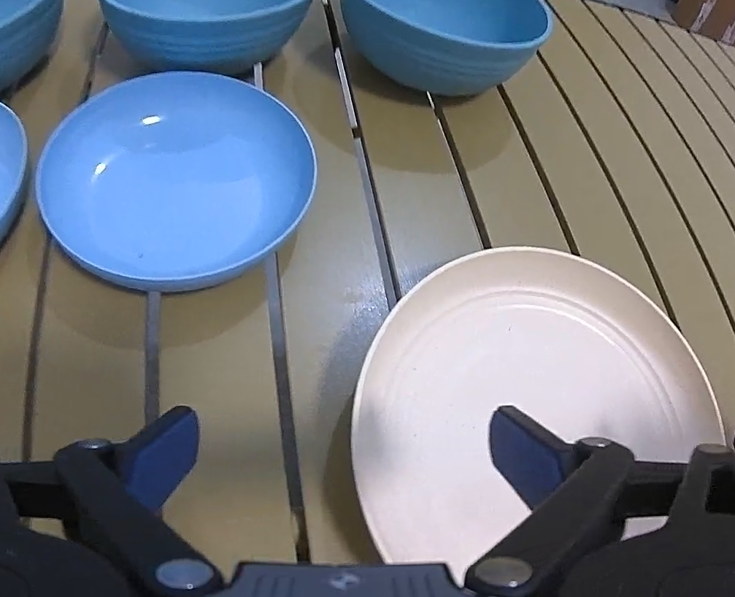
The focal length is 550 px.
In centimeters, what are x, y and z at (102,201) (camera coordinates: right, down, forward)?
(-13.9, -5.1, 26.2)

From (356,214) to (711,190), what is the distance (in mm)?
305

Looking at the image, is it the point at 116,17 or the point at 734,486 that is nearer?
the point at 734,486

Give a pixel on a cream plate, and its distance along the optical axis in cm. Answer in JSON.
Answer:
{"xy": [539, 379], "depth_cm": 26.0}

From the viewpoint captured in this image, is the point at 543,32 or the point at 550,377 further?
the point at 543,32

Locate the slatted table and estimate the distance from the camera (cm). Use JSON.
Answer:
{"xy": [678, 145], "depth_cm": 40.4}

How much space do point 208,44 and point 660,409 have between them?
0.323 m

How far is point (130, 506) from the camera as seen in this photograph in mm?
74

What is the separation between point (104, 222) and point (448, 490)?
0.692ft

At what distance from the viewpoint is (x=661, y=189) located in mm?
367

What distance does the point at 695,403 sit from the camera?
0.814 ft

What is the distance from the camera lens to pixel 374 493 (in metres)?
0.207

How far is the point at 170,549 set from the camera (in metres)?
0.065

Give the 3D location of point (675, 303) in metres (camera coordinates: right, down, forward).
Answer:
(0.198, 0.004, 0.313)

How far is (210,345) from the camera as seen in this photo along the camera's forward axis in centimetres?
24.8

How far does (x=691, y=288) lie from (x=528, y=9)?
0.223 meters

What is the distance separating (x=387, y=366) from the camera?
0.781 feet

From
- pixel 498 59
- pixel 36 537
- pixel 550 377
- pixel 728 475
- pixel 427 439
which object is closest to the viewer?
pixel 36 537

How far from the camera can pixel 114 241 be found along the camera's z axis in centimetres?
25.3
